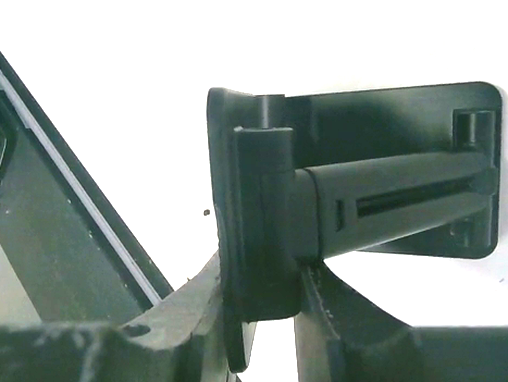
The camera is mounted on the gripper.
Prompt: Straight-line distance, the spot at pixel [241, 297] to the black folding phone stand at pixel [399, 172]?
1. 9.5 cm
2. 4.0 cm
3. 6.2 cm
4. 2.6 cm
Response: 3

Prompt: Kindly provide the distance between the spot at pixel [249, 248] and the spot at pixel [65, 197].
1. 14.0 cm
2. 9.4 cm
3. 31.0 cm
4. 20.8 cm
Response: 3

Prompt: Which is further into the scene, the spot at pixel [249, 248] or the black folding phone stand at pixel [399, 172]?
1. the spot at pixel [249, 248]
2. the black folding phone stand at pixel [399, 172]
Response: 2

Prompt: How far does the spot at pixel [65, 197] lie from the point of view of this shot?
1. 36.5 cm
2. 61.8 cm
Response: 1

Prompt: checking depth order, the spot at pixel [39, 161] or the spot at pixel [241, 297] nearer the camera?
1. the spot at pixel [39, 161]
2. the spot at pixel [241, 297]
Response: 2

